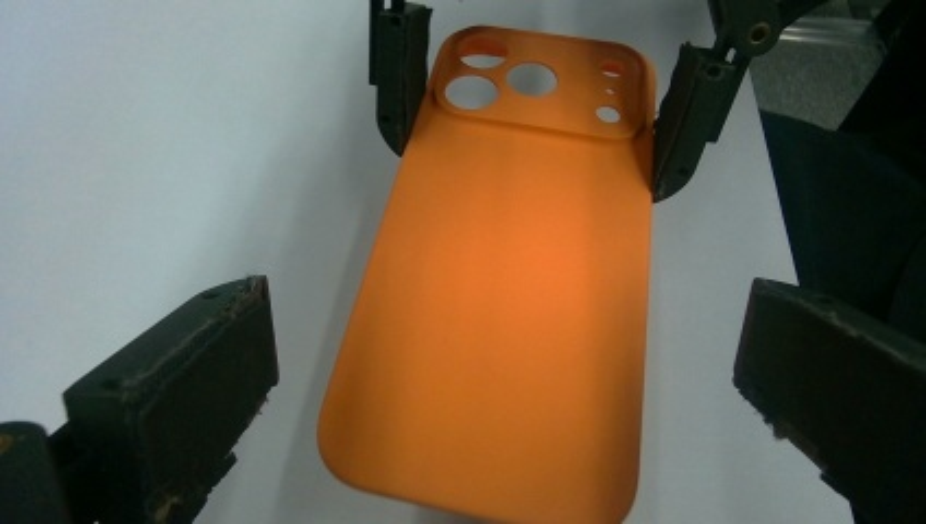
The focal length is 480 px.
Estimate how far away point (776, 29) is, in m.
0.113
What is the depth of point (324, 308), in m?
0.188
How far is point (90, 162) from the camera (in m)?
0.217
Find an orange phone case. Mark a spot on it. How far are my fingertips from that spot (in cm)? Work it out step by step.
Where the fingertips would meet: at (503, 293), depth ≈ 11.4 cm
Orange phone case: at (483, 407), depth ≈ 11.4 cm
Ahead = object depth - fingertip depth = 11.4 - 11.4 = 0.0 cm
Right of the fingertips ≈ -0.5 cm
Down from the fingertips ≈ 2.7 cm
Straight-line distance = √(ahead² + right² + down²) = √(0.0² + (-0.5)² + 2.7²) = 2.7 cm
